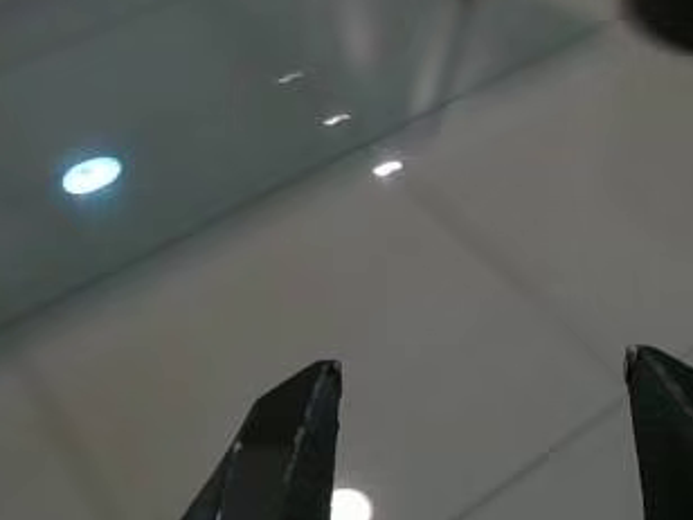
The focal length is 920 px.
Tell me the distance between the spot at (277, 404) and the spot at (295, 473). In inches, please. Approximately 0.7 inches.
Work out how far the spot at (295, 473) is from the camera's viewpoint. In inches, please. It's roughly 3.4 inches from the lens.
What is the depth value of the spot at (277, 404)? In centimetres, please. Approximately 10.2 centimetres.
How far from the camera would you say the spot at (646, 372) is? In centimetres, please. Around 10.2 centimetres.
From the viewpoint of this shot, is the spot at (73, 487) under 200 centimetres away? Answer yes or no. Yes.
